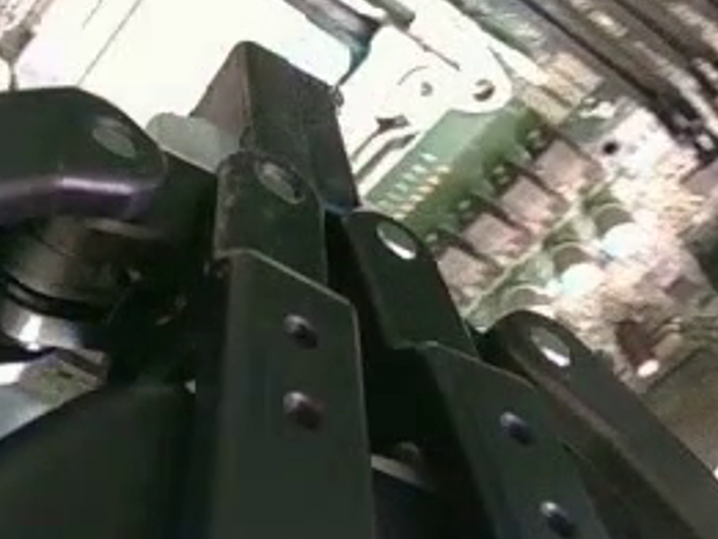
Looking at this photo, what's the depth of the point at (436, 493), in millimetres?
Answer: roughly 97 mm
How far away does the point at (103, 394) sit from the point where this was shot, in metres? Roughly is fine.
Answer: roughly 0.09 m
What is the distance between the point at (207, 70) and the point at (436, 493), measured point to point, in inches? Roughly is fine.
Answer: roughly 5 in
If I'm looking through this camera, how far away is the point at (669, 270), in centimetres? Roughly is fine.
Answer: roughly 26 cm
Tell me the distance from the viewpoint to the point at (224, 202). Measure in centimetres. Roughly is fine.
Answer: roughly 12 cm
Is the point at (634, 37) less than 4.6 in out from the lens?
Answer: no
